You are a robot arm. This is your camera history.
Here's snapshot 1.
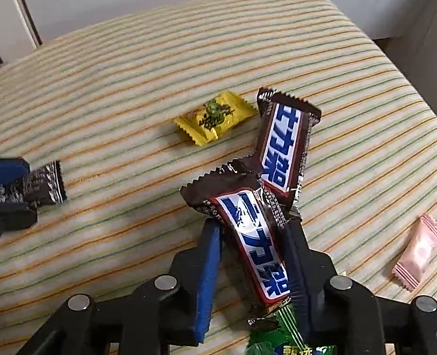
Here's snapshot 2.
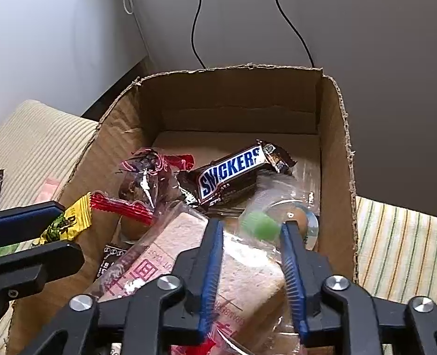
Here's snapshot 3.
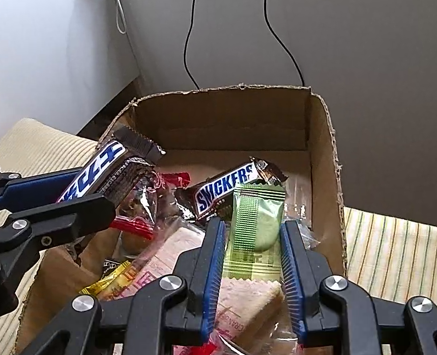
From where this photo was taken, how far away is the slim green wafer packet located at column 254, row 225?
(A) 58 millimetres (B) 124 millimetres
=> (B)
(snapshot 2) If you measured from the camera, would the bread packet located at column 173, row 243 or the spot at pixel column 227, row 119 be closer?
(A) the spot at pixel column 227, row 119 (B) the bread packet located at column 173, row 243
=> (B)
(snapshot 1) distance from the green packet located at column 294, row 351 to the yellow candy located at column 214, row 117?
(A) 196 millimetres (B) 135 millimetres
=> (B)
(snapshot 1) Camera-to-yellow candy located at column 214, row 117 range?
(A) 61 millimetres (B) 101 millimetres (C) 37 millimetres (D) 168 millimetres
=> (D)
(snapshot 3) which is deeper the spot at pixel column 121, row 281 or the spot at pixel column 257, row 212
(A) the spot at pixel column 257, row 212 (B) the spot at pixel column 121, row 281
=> (B)
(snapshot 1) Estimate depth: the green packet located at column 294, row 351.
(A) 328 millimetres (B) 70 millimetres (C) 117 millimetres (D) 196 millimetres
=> (C)
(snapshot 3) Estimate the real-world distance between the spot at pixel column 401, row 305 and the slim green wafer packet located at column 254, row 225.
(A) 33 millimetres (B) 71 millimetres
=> (B)
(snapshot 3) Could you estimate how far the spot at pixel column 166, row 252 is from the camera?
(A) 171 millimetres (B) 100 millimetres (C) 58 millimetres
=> (A)
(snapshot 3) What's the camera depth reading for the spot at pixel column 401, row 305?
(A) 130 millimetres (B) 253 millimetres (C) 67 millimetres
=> (C)
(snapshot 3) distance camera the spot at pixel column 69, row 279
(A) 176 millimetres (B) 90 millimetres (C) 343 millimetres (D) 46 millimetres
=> (A)
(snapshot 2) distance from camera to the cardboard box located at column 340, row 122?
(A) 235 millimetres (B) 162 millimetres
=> (B)
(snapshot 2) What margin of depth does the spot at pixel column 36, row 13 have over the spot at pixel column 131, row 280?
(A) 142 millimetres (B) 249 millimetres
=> (B)
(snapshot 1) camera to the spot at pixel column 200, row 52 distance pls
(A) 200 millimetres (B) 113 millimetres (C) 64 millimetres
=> (A)
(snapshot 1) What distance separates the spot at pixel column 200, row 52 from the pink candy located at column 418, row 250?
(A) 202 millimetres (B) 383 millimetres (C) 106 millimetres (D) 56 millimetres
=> (A)
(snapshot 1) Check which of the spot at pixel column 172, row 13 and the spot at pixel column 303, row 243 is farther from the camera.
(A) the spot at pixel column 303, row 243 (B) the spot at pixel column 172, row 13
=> (B)
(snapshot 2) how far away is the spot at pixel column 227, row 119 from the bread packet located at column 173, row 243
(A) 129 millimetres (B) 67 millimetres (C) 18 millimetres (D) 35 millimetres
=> (A)
